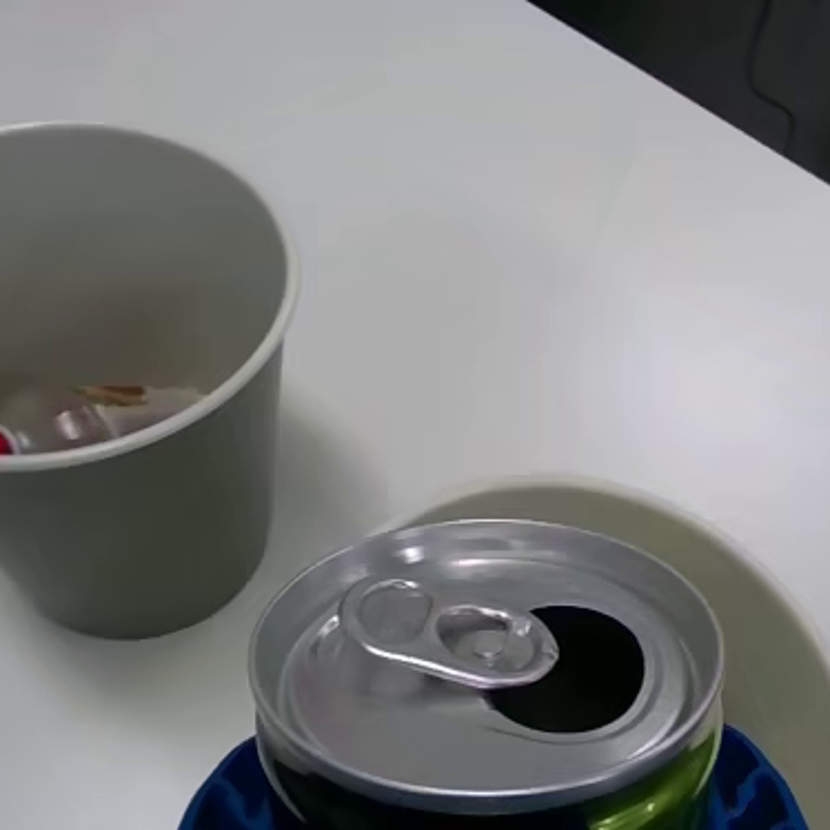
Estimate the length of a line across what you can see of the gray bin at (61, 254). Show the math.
Physical size ~ 27.3 cm
Opposite edges: (129, 134), (129, 635)
Size in the image = 635 - 134 = 501 px
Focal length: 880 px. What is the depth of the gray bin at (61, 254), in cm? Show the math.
Depth = focal length * physical size / size in the image = 880 * 27.3 / 501 = 48.0 cm
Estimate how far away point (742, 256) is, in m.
0.776
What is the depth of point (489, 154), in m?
0.810
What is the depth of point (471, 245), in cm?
74.0
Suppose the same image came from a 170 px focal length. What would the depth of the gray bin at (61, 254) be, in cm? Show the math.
Depth = focal length * physical size / size in the image = 170 * 27.3 / 501 = 9.3 cm
